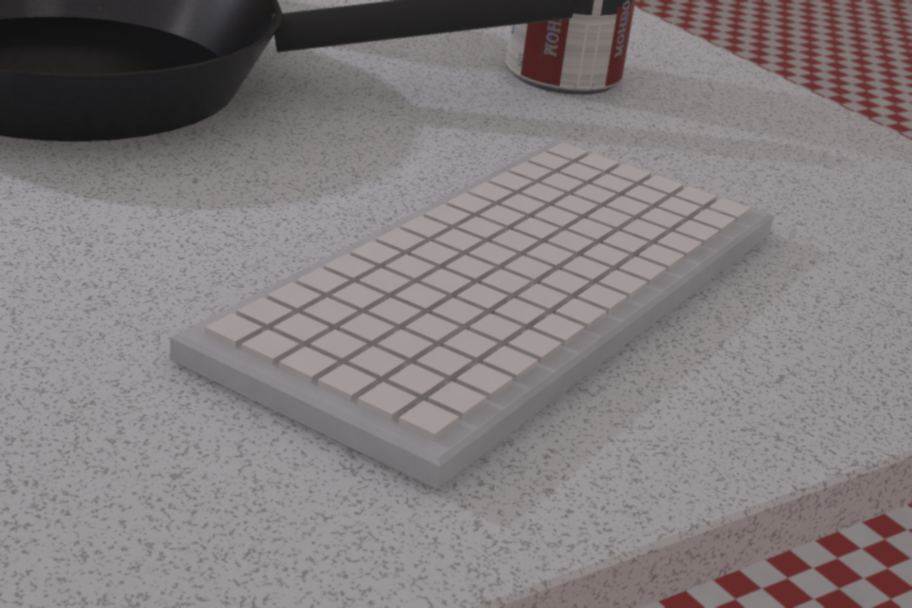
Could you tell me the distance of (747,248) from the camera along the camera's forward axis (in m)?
0.752

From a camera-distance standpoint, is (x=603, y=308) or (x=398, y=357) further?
(x=603, y=308)

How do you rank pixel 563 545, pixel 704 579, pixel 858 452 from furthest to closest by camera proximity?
pixel 858 452, pixel 704 579, pixel 563 545

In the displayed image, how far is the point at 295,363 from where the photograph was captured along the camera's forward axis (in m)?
0.584

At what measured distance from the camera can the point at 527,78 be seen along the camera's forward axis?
3.061 ft

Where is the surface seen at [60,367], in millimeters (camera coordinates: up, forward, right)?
(-25, 595, -155)

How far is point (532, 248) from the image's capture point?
70.2 cm

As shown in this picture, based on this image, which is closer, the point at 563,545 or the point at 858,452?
the point at 563,545

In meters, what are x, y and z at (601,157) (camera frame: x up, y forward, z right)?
(0.078, 0.803, 0.077)

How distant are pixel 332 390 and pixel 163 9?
449mm

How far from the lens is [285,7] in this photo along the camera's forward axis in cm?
102.3

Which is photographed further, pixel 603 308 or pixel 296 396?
pixel 603 308

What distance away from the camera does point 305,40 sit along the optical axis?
0.864m

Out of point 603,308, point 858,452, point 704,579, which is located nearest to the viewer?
point 704,579

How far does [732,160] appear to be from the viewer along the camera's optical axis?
2.840 feet

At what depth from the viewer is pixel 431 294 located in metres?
0.645

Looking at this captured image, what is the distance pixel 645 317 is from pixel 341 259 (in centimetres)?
13.6

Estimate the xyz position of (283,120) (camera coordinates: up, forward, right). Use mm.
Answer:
(102, 845, -96)

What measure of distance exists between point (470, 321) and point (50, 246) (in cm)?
19.8

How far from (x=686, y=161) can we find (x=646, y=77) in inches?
5.41

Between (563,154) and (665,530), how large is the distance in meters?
0.304

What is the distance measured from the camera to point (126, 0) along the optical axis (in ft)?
3.110

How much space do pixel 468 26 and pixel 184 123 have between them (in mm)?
175
